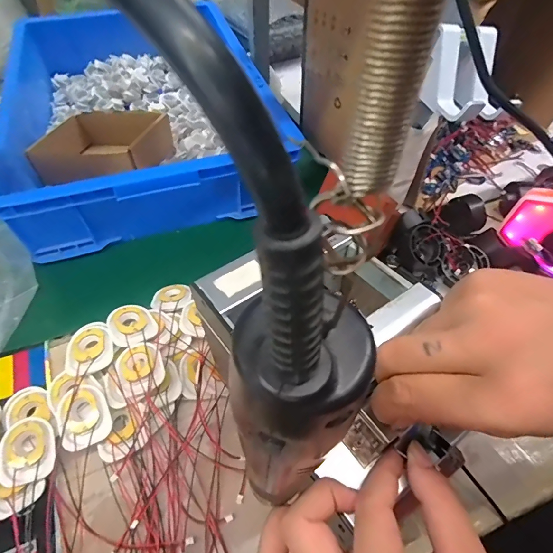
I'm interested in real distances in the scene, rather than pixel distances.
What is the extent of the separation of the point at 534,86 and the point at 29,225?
2.688 feet

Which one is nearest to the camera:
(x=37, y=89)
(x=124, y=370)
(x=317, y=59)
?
(x=124, y=370)

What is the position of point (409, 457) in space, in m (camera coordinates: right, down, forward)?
(0.079, 0.109, 0.221)

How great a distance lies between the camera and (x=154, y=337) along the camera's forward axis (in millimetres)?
397

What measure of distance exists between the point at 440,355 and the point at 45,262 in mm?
523

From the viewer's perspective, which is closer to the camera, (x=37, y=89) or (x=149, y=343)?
(x=149, y=343)

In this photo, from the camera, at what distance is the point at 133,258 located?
56.4cm

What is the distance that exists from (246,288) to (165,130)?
0.434 metres

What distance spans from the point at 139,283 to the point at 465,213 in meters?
0.485

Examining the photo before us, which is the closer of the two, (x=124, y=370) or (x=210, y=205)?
(x=124, y=370)

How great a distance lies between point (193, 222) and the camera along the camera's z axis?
0.578 metres

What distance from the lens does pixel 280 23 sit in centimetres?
82.5

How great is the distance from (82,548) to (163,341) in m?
0.192

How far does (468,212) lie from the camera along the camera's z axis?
0.514 meters

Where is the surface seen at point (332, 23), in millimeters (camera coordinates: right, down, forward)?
(70, -322, 484)

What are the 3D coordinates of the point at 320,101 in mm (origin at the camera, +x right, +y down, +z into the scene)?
(63, -259, 557)

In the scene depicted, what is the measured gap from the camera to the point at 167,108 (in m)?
0.733

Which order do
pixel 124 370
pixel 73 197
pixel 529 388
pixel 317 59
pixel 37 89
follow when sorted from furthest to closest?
pixel 37 89, pixel 317 59, pixel 73 197, pixel 124 370, pixel 529 388

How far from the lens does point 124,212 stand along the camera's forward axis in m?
0.526

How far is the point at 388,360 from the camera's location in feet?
0.647

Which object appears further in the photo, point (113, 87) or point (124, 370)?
point (113, 87)

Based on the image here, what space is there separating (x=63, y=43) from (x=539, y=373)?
1016 mm

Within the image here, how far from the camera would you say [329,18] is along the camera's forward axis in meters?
0.486
